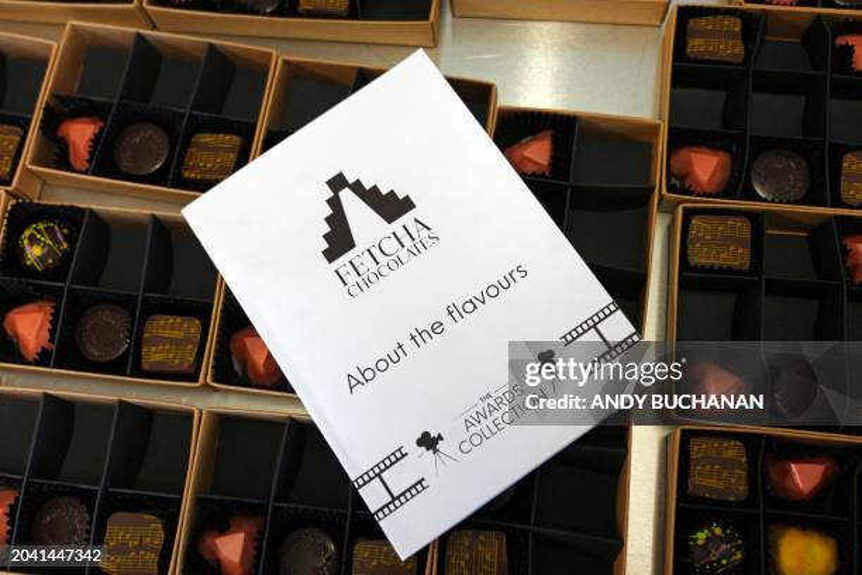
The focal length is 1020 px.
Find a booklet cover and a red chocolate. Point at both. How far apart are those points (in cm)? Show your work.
Booklet cover: at (407, 296), depth ≈ 39.9 cm
Red chocolate: at (800, 477), depth ≈ 39.9 cm
Difference in the image plane ≈ 17.0 cm
Depth difference = 39.9 - 39.9 = 0.0 cm
Straight-line distance = √(difference in the image plane² + depth difference²) = √(17.0² + 0.0²) = 17.0 cm
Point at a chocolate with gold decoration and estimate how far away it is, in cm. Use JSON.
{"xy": [717, 470], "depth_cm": 39.6}
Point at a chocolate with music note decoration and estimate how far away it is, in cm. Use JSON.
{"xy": [720, 243], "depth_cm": 41.5}
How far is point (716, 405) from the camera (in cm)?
40.4
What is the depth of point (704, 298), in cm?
43.3
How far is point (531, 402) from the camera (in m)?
0.389
